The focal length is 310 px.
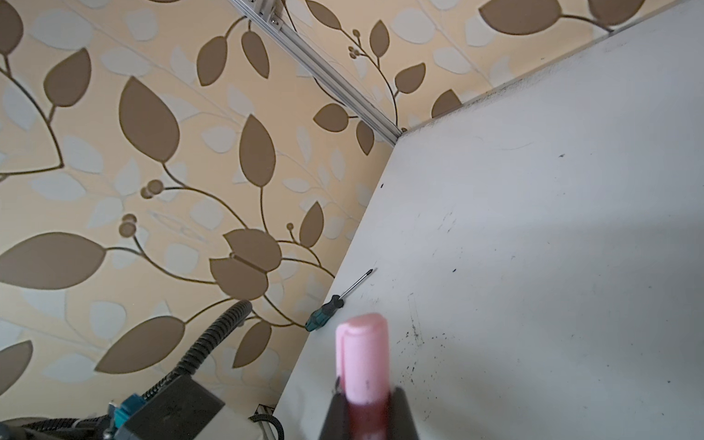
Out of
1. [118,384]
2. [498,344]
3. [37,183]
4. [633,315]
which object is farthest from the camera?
[118,384]

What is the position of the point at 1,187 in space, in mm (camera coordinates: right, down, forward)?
(-581, -50, 544)

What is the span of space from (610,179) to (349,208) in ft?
1.95

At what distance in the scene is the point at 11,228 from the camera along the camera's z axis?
1.794 ft

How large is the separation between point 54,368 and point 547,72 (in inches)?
37.46

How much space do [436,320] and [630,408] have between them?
8.39 inches

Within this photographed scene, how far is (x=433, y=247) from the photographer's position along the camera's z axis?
486mm

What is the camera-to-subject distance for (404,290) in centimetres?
49.2

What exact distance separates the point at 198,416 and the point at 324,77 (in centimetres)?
78.5

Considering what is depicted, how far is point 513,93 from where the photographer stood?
51.9 cm

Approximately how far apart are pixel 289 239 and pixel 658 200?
65.4 centimetres

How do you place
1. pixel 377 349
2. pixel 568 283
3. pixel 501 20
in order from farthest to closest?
pixel 501 20
pixel 568 283
pixel 377 349

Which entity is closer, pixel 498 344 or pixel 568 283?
pixel 568 283

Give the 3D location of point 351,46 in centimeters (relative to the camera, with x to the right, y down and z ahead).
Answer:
(0.2, -36.0, 70.1)

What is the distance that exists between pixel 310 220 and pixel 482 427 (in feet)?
1.90

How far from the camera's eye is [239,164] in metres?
0.71

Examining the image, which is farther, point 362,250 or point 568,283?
point 362,250

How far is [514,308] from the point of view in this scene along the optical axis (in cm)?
32.4

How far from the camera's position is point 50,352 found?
0.56 meters

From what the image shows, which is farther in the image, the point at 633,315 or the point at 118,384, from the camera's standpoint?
the point at 118,384

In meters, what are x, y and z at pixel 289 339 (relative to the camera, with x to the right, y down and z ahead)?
(-0.151, 0.274, 0.749)

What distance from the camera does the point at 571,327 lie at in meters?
0.27

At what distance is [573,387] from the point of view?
9.71 inches
